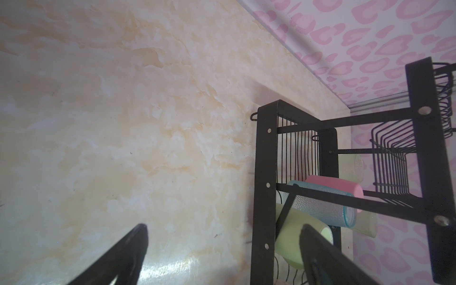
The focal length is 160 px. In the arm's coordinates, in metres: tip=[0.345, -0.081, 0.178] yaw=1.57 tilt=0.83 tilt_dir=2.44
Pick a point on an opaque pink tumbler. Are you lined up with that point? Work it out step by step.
Opaque pink tumbler: pixel (344, 185)
Going straight down, the gripper lands at: (151, 194)
Error right in the image ≈ 0.379 m
Error up in the image ≈ -0.004 m
Image right, in the arm's axes = (cos(yaw), sin(yaw)) = (cos(1.57), sin(1.57)) = (0.001, 1.000)
Image up, in the arm's axes = (-sin(yaw), cos(yaw)) = (-1.000, 0.001)
Move = error right × image right + error up × image up = 0.379 × (0.001, 1.000) + (-0.004) × (-1.000, 0.001) = (0.004, 0.379) m
New position = tip + move = (0.345, -0.081) + (0.004, 0.379) = (0.349, 0.298) m
Distance to move = √(0.004² + 0.379²) = 0.379 m
Lined up (within 0.02 m)? 0.379 ≥ 0.02, so no
